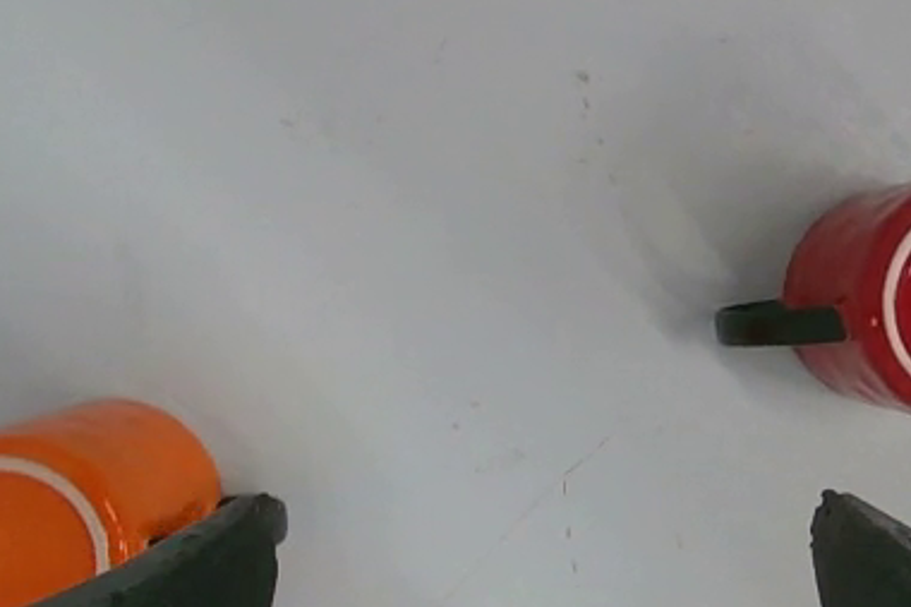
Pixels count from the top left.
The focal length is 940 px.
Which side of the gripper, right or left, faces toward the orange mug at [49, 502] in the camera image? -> left
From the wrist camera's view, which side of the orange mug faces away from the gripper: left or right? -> left
